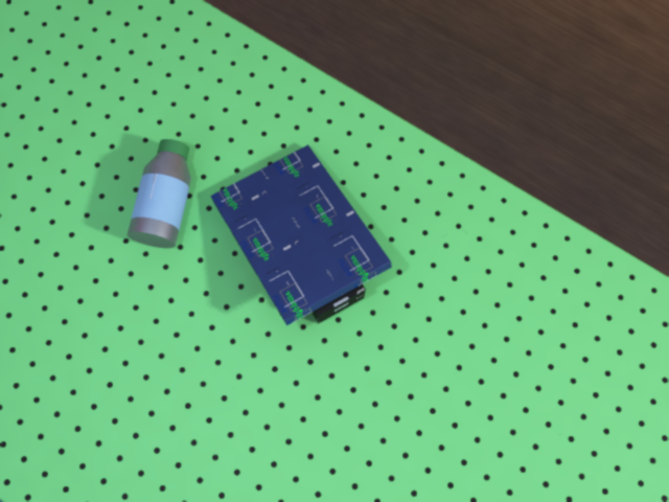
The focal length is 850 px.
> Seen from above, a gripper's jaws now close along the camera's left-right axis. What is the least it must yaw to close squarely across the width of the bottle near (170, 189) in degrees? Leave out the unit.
7
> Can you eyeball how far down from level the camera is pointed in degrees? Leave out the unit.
74
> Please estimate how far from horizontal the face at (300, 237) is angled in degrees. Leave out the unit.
16
